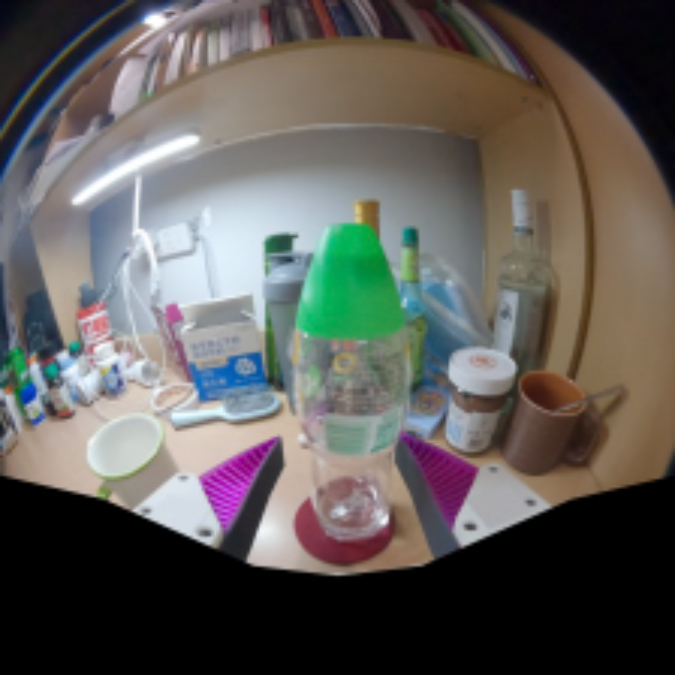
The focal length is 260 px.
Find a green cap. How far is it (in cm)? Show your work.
Position in the image: (351, 290)
Opposite edges: (305, 281), (393, 281)
Size in pixels = 393 − 305 = 88 px
Actual size ≈ 4.0 cm
Depth = focal length × actual size ÷ size in pixels = 260 × 4.0 ÷ 88 = 11.8 cm
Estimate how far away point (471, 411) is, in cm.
24.1
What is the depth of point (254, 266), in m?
0.578
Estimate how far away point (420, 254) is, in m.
0.341
